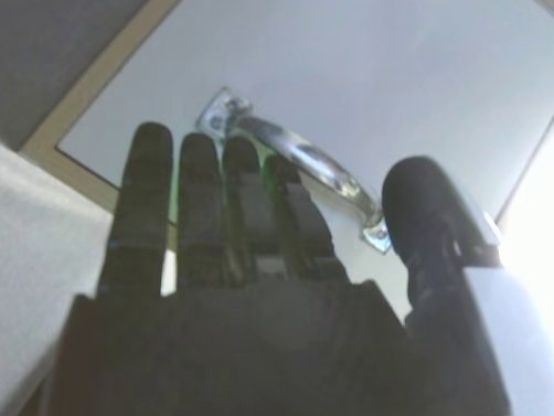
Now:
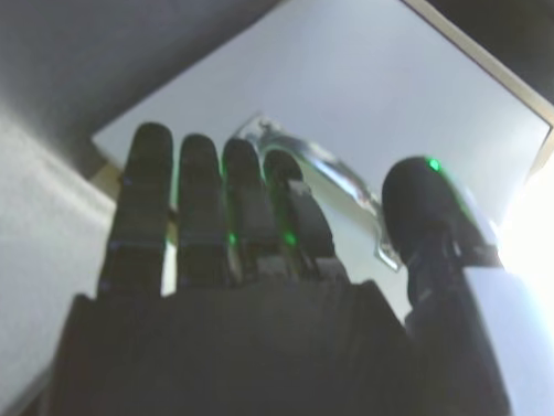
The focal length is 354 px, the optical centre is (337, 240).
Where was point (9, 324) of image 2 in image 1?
out of view
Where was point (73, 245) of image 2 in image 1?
[25, 234]
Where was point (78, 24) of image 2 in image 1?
out of view
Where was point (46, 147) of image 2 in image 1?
out of view
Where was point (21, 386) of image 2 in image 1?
[8, 390]
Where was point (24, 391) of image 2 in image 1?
[14, 394]
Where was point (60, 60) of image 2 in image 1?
out of view
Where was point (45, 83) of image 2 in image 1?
out of view
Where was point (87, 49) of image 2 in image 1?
out of view
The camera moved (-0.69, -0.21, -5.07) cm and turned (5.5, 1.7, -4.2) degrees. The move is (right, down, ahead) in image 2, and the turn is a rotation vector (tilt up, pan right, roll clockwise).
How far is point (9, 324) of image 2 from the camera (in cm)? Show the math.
In image 1: out of view, so can't triangulate
Depth ≈ 25.6 cm
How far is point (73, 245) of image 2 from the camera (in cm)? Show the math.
In image 1: (25, 234)
Lens distortion: too large to triangulate
Depth ≈ 26.8 cm
